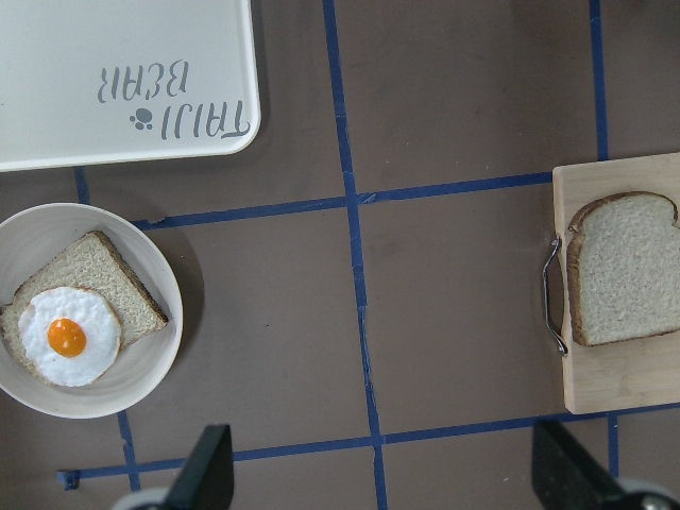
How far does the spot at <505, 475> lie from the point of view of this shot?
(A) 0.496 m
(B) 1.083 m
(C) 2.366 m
(A) 0.496 m
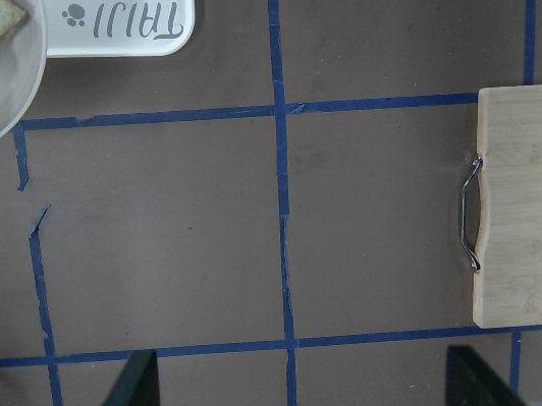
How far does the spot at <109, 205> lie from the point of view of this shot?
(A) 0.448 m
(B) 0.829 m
(A) 0.448 m
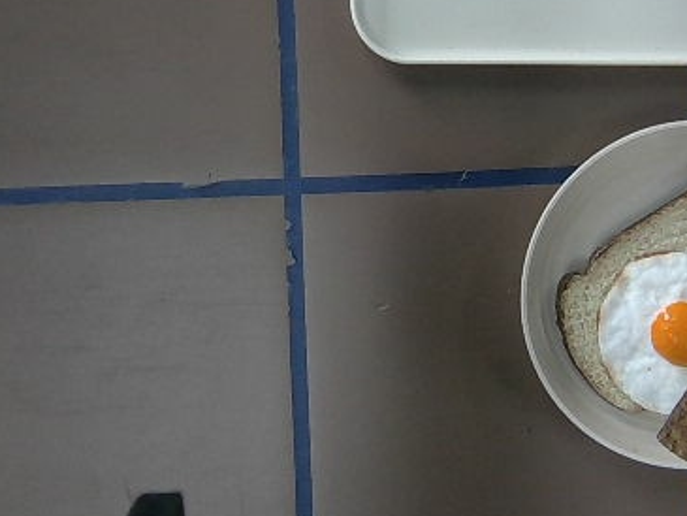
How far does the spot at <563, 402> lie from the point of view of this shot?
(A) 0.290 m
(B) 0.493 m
(B) 0.493 m
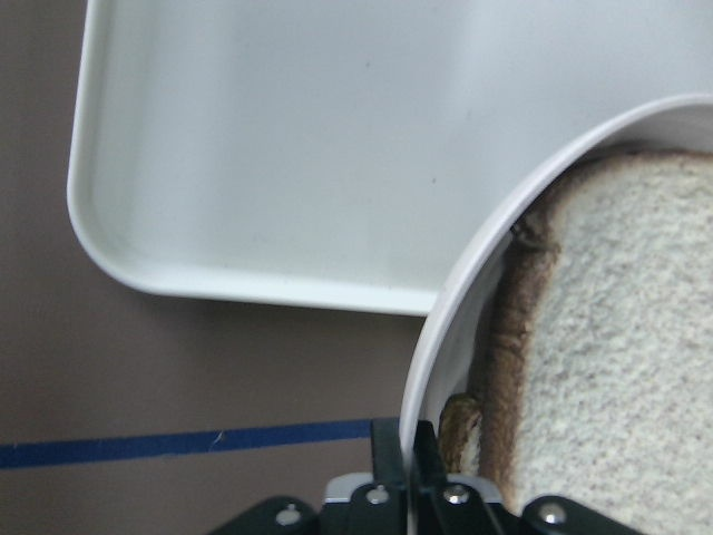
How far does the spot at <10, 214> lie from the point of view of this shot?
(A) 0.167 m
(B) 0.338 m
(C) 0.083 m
(A) 0.167 m
